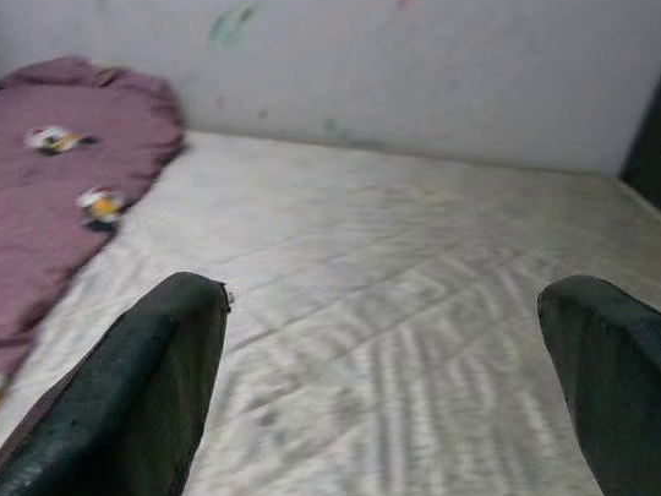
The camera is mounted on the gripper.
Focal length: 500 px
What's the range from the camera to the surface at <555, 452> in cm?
The camera depth at the surface at <555, 452> is 57.1 centimeters.
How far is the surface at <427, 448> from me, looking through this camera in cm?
The surface at <427, 448> has a depth from the camera of 55.9 centimeters.
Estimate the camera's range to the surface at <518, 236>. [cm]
The surface at <518, 236> is at a depth of 103.1 centimeters.
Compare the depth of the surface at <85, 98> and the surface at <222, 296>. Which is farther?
Between the surface at <222, 296> and the surface at <85, 98>, the one that lies farther from the camera is the surface at <85, 98>.
